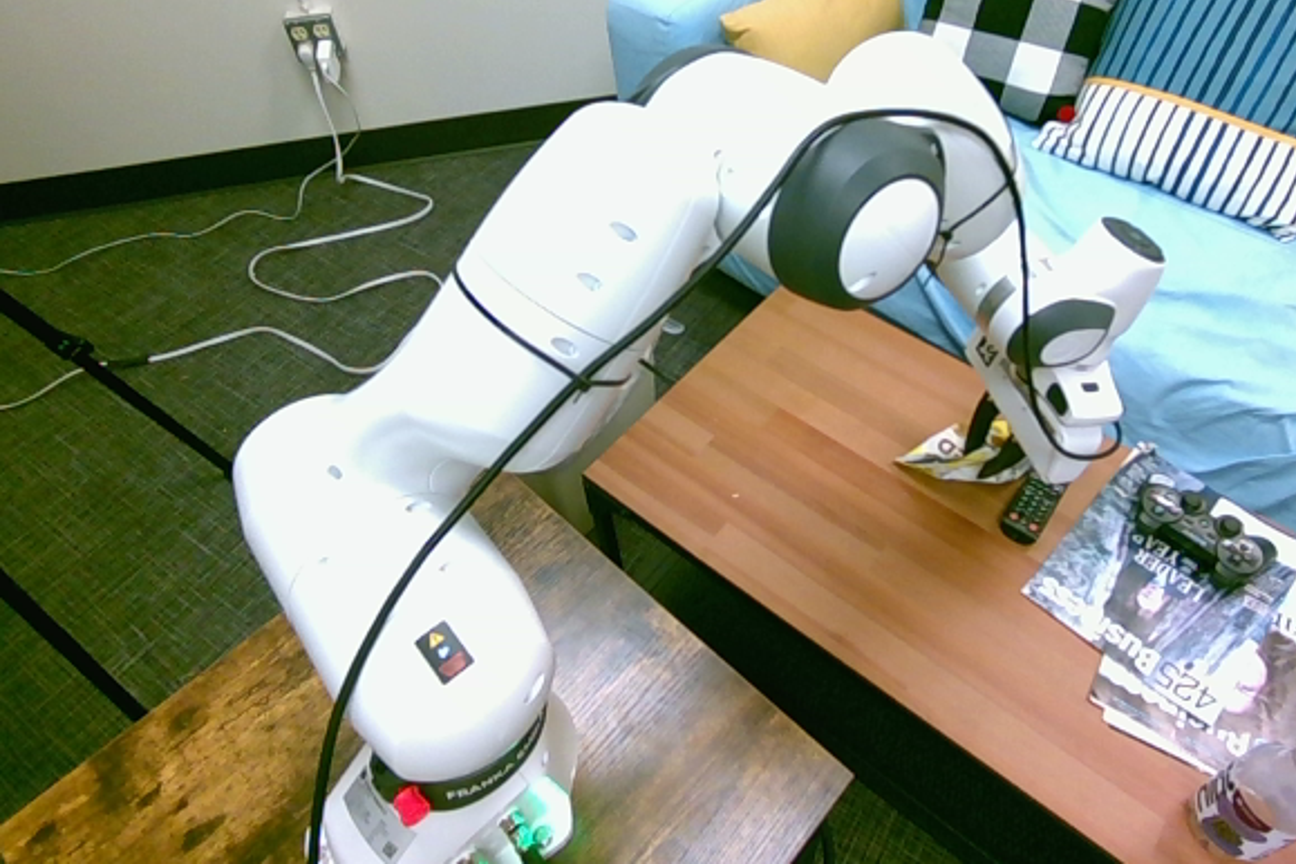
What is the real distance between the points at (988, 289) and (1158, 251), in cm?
15.5
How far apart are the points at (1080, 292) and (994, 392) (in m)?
0.231
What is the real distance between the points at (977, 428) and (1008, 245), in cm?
29.1
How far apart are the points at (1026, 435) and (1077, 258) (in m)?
0.224
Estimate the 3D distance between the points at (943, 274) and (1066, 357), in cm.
13.5
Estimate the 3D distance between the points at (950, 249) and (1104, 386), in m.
0.358
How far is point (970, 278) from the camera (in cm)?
80.2
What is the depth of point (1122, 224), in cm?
79.5
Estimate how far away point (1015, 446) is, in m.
0.942
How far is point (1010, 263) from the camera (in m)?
0.782
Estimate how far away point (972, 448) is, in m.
1.027
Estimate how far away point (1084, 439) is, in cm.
85.0
